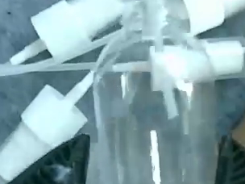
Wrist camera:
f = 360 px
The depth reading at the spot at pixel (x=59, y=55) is 154 mm.
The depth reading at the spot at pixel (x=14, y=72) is 164 mm.
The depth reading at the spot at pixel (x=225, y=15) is 157 mm.
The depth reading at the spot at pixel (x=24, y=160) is 153 mm.
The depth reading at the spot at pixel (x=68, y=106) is 148 mm.
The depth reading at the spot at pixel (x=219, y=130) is 164 mm.
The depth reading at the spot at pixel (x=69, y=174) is 107 mm.
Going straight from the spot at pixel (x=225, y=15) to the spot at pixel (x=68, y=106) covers 78 mm.
